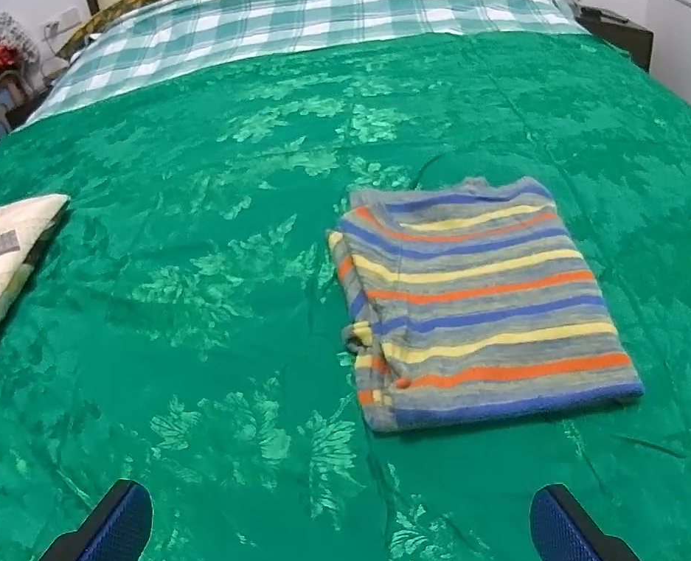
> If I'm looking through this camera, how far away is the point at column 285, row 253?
43.1 cm
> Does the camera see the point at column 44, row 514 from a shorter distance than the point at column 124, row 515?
No
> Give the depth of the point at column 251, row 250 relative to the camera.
44.2 cm
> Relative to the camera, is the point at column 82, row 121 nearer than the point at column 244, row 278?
No
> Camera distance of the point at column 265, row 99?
77.1 cm
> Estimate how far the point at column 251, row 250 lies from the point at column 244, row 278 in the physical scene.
4.0 cm
